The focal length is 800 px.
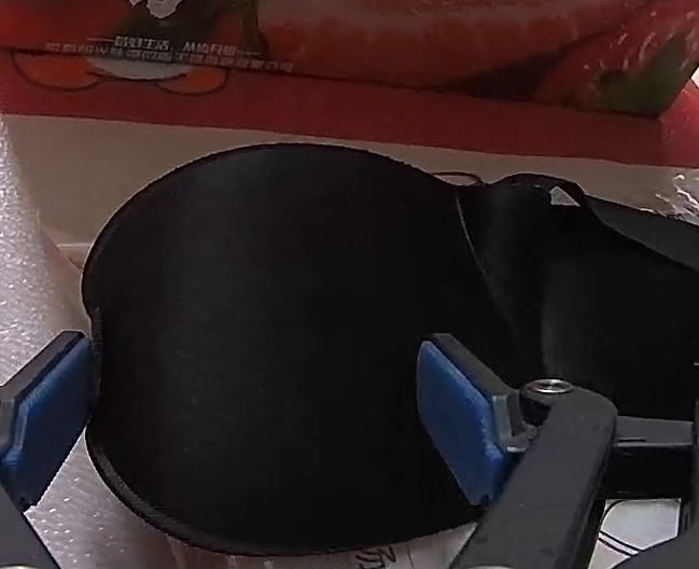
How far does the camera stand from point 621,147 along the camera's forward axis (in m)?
0.341

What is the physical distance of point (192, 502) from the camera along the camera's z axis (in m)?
0.142

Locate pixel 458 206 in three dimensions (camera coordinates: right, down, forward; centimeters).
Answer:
(2.7, -1.9, 19.5)

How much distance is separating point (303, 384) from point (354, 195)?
4.5 centimetres

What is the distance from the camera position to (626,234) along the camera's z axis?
0.722ft

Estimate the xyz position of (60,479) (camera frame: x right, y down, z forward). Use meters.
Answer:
(-0.065, 0.047, 0.175)

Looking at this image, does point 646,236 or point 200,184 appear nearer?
point 200,184

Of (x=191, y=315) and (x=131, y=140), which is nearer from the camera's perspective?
(x=191, y=315)

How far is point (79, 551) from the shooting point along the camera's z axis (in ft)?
0.547

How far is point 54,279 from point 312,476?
0.099 metres

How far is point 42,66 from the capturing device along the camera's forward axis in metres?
0.249

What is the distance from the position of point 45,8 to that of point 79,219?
0.247 feet

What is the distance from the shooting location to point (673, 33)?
318 mm

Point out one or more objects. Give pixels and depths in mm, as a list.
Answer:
- black eye mask [268, 339]: 154 mm

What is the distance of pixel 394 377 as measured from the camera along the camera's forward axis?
163mm

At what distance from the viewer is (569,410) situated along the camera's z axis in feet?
0.334

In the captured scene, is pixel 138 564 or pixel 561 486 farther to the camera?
pixel 138 564

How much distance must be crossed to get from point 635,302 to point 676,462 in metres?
0.125
